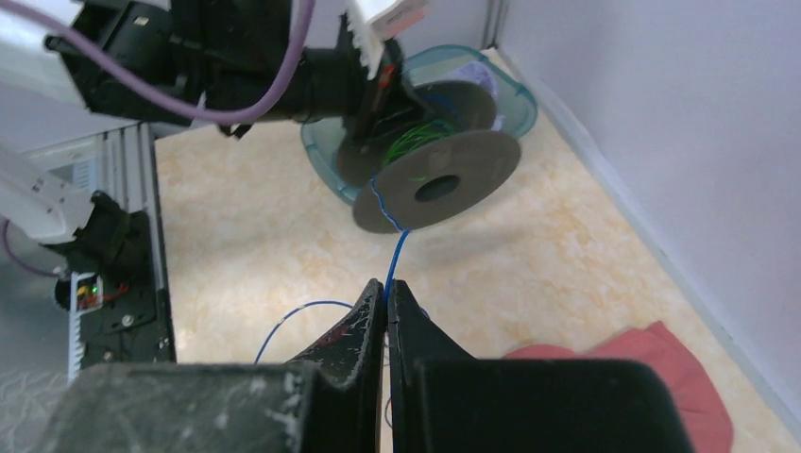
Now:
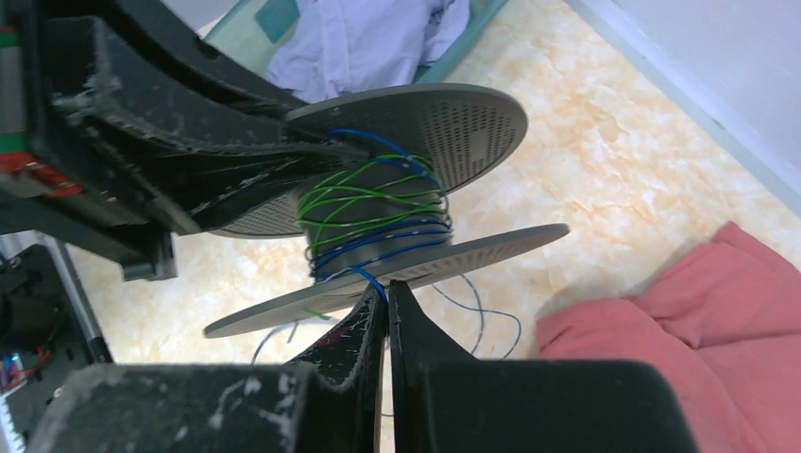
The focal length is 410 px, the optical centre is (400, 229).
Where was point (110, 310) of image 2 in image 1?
[179, 271]
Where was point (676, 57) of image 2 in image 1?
[639, 199]
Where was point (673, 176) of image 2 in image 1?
[624, 279]
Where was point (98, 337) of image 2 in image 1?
[164, 289]
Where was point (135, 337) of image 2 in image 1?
[193, 295]
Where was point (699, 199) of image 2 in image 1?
[639, 300]
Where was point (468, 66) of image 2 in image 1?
hidden
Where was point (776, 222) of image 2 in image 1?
[693, 329]
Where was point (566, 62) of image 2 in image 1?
[561, 184]
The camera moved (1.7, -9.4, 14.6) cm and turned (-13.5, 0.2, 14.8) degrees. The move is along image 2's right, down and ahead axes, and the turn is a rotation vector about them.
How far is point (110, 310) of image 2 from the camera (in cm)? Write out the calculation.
Same point in image 1: (179, 271)
Lens distortion: small
Corrected for the turn = (179, 271) rotated by (13.5, -0.2, -14.8) degrees = (185, 230)
Shift in y = 230 − 310 = -80 px
Pixels from centre = 230 − 229 = 1 px
Depth = (focal length × move down − pixels from centre × move ahead) / shift = (410 × (-9.4) − 1 × 14.6) / (-80) = (-3854 − 14.6) / (-80) = -3868.6 / (-80) = 48.4 cm
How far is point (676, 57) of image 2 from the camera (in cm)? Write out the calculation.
Same point in image 1: (639, 199)
Lens distortion: small
Corrected for the turn = (639, 199) rotated by (13.5, -0.2, -14.8) degrees = (623, 34)
Shift in x = 623 − 676 = -53 px
Pixels from centre = 623 − 400 = 223 px
Depth = (focal length × move right − pixels from centre × move ahead) / shift = (410 × 1.7 − 223 × 14.6) / (-53) = (697 − 3255.8) / (-53) = -2558.8 / (-53) = 48.3 cm
